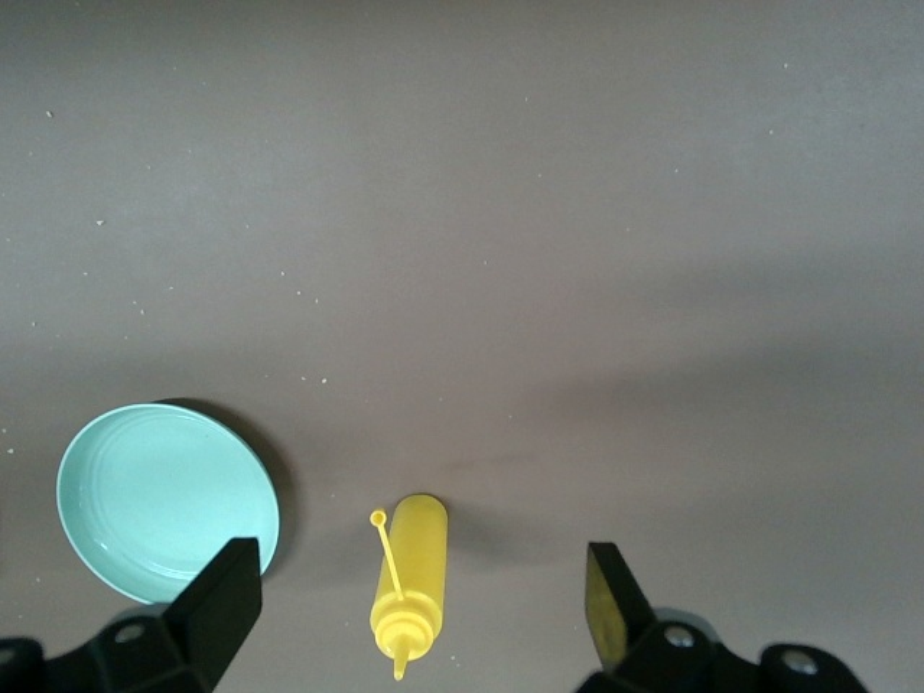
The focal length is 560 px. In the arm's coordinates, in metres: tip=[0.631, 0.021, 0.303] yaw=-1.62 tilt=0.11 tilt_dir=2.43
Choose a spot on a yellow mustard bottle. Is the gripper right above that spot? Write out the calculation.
Yellow mustard bottle: pixel (407, 576)
Going straight down, the gripper lands at: (472, 347)
Gap right in the image ≈ -0.041 m
Gap up in the image ≈ -0.135 m
Image right, in the arm's axes = (cos(yaw), sin(yaw)) = (cos(-1.62), sin(-1.62)) = (-0.049, -0.999)
Image up, in the arm's axes = (-sin(yaw), cos(yaw)) = (0.999, -0.049)
Move = gap right · image right + gap up · image up = -0.041 · (-0.049, -0.999) + (-0.135) · (0.999, -0.049) = (-0.133, 0.048) m
Goal = tip + move = (0.631, 0.021) + (-0.133, 0.048) = (0.498, 0.069) m
Length of the move = √((-0.133)² + 0.048²) = 0.141 m
Lined up (within 0.02 m)? 0.141 ≥ 0.02, so no
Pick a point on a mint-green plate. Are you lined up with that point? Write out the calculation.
Mint-green plate: pixel (165, 498)
Going straight down, the gripper lands at: (472, 347)
Gap right in the image ≈ -0.282 m
Gap up in the image ≈ -0.138 m
Image right, in the arm's axes = (cos(yaw), sin(yaw)) = (cos(-1.62), sin(-1.62)) = (-0.049, -0.999)
Image up, in the arm's axes = (-sin(yaw), cos(yaw)) = (0.999, -0.049)
Move = gap right · image right + gap up · image up = -0.282 · (-0.049, -0.999) + (-0.138) · (0.999, -0.049) = (-0.124, 0.288) m
Goal = tip + move = (0.631, 0.021) + (-0.124, 0.288) = (0.507, 0.309) m
Length of the move = √((-0.124)² + 0.288²) = 0.314 m
Lined up (within 0.02 m)? 0.314 ≥ 0.02, so no
